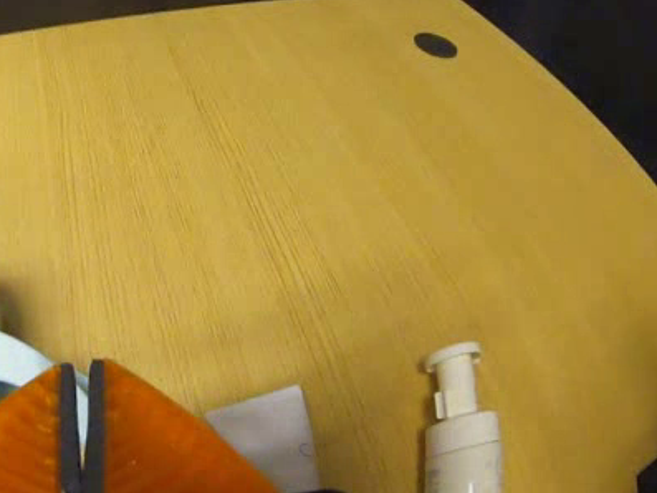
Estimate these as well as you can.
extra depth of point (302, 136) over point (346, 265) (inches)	3.0
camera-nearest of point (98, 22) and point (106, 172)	point (106, 172)
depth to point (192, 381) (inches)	11.4
